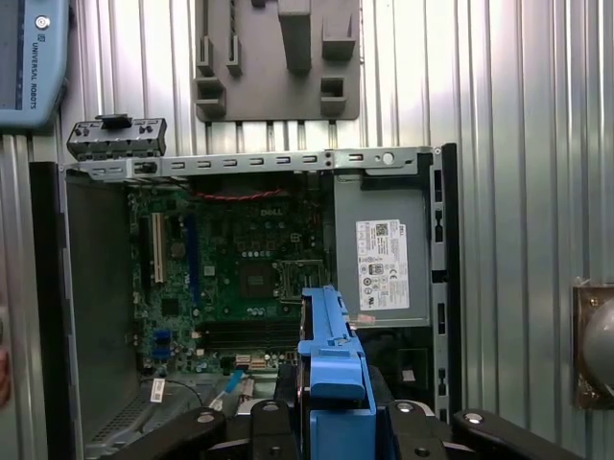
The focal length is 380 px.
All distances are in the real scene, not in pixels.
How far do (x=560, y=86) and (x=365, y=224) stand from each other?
0.36m

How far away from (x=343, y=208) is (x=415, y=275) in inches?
3.35

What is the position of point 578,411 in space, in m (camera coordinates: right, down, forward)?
(0.351, 0.229, 0.487)

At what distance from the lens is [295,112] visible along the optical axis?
480 mm

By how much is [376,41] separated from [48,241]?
1.409 feet

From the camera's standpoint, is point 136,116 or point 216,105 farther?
point 136,116

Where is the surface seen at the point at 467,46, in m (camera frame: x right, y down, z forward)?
(0.204, -0.239, 0.476)

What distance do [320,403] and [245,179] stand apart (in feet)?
0.78

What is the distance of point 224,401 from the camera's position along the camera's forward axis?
457mm

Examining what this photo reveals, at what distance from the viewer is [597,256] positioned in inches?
18.89

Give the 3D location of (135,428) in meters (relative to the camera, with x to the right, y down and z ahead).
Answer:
(-0.176, 0.199, 0.386)

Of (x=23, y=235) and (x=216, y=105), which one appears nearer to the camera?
(x=216, y=105)

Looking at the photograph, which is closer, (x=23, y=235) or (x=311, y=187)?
(x=311, y=187)

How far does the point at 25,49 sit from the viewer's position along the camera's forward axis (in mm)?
455

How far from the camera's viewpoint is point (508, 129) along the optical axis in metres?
0.48

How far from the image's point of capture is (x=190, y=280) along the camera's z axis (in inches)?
18.71

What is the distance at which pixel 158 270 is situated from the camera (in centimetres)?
46.6

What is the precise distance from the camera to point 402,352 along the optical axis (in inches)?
13.11

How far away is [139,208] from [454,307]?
0.38 meters

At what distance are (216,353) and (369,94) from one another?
0.38 m

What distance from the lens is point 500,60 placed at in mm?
476
